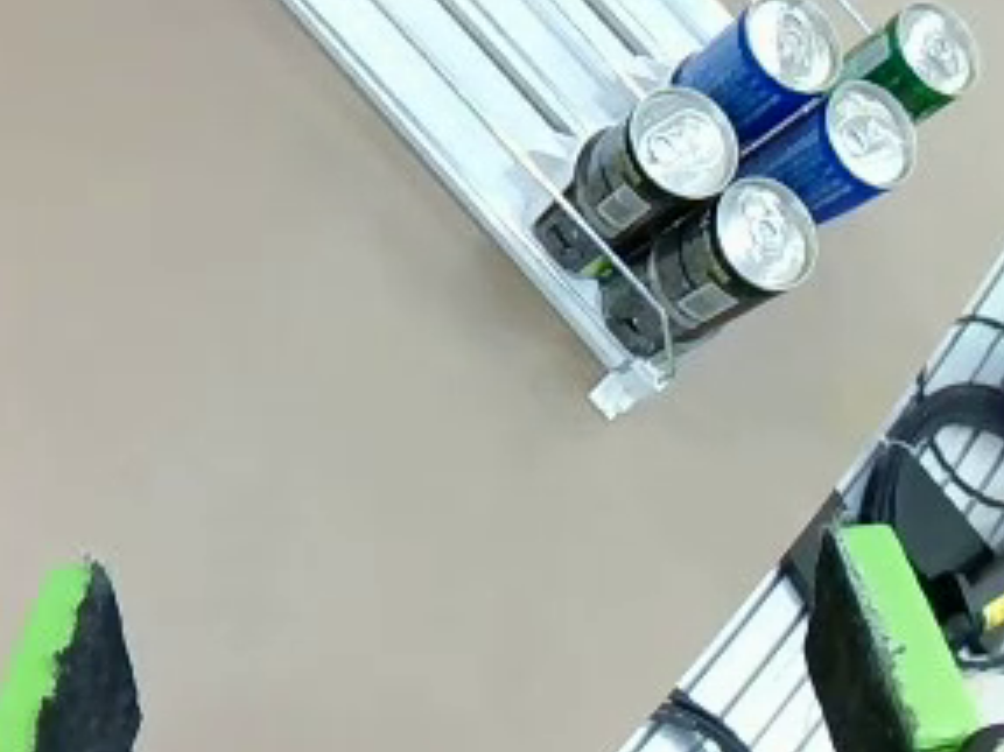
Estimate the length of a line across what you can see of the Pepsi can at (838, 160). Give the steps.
Physical size ≈ 4.8 cm
Edge pixels: (802, 113), (866, 196)
Size in pixels = √((866 − 802)² + (196 − 113)²) = 105 px
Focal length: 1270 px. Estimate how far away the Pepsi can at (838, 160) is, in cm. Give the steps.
Depth = focal length × physical size ÷ size in pixels = 1270 × 4.8 ÷ 105 = 58.1 cm
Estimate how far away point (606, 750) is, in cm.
55.9
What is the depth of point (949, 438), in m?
0.853
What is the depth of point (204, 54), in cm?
62.0
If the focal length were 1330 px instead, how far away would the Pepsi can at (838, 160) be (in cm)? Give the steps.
Depth = focal length × physical size ÷ size in pixels = 1330 × 4.8 ÷ 105 = 60.8 cm
